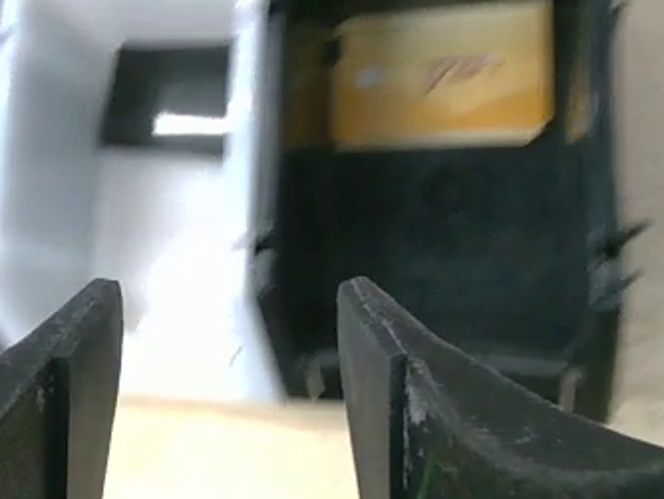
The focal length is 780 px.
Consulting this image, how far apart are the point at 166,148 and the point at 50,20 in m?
0.079

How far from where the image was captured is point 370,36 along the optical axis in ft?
1.128

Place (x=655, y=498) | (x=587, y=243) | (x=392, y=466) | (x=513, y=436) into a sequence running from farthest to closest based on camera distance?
(x=587, y=243), (x=392, y=466), (x=513, y=436), (x=655, y=498)

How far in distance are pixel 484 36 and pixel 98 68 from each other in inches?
7.19

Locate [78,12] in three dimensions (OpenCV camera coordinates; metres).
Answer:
(-0.113, -0.106, 0.334)

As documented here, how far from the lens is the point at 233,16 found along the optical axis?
0.334 m

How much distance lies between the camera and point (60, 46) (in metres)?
0.342

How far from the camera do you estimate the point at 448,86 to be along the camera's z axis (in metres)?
0.334

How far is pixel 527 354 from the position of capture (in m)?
0.285

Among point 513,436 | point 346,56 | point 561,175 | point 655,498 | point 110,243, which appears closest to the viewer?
point 655,498

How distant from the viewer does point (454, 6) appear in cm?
33.5

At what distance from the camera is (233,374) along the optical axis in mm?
308

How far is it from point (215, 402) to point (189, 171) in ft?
0.353

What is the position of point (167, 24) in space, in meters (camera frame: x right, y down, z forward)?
(-0.074, -0.101, 0.342)

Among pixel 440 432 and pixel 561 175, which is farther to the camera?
pixel 561 175

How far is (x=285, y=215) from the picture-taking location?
285 millimetres

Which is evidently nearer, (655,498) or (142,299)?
(655,498)

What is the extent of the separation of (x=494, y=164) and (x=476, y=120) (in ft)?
0.065

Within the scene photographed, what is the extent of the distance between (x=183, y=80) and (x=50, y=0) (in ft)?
0.236

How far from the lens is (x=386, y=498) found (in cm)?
10.8

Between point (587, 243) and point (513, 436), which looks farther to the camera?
point (587, 243)

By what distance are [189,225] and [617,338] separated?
0.625 ft

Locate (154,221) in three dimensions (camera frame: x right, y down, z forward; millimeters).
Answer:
(-85, -13, 367)
